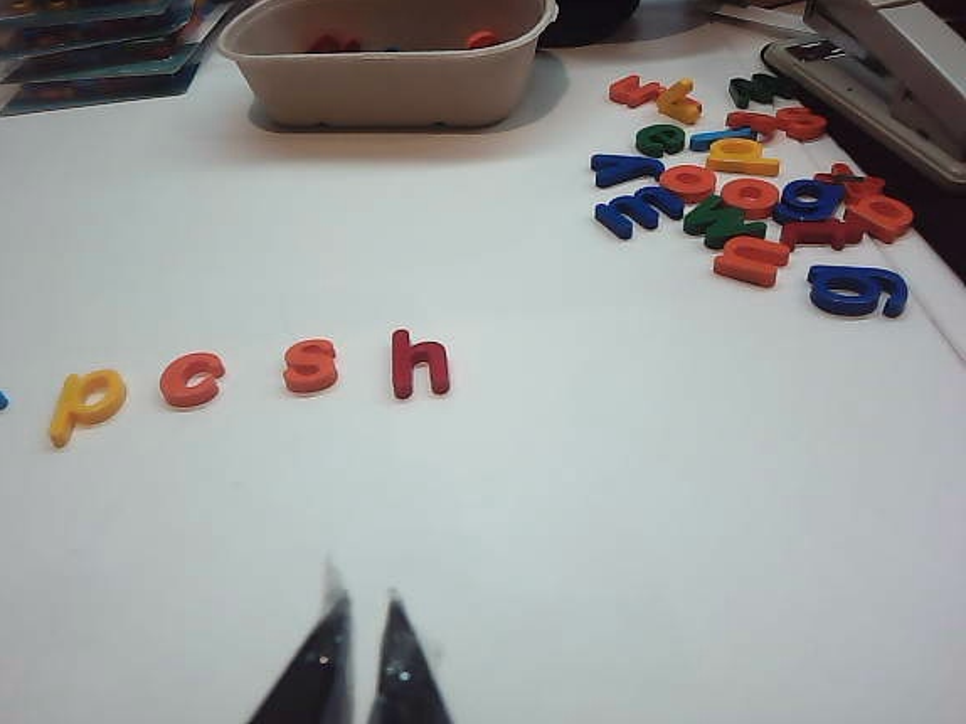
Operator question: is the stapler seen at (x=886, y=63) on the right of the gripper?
yep
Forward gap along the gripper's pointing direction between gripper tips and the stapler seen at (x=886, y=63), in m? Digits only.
0.309
